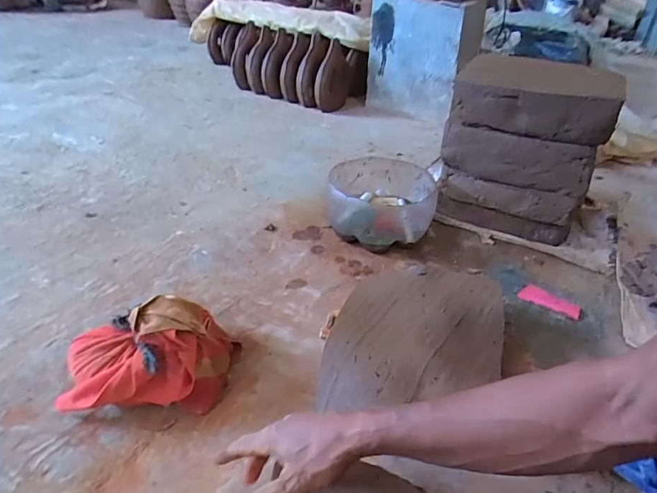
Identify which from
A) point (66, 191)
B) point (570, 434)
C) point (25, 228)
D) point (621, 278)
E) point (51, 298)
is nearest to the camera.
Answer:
point (570, 434)

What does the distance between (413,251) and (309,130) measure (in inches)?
29.57

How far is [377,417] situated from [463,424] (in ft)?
0.260

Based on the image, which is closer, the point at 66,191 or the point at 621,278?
the point at 621,278

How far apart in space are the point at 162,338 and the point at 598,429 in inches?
19.37

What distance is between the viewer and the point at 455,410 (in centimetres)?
38.6

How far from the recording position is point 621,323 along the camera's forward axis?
758 mm

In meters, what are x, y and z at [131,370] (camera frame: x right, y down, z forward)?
(-0.249, 0.157, 0.583)

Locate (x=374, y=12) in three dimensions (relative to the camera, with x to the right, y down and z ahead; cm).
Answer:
(17.2, -85.6, 161.1)

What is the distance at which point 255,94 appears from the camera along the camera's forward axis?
1.766m

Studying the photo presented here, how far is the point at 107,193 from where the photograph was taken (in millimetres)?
1097

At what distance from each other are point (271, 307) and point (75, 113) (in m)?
1.147

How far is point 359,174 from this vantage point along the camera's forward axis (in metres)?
1.037

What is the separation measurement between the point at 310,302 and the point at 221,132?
830mm

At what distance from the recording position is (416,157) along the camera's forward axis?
52.51 inches

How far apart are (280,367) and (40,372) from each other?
13.18 inches

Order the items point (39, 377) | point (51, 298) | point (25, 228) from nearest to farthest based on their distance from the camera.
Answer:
1. point (39, 377)
2. point (51, 298)
3. point (25, 228)

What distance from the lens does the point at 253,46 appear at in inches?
69.98

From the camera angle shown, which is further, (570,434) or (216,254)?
(216,254)

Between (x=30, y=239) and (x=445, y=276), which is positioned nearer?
(x=445, y=276)

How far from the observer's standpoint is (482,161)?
2.937 ft

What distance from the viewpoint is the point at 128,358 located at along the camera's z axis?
1.958 ft

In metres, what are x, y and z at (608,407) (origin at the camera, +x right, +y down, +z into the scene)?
(0.226, 0.129, 0.340)
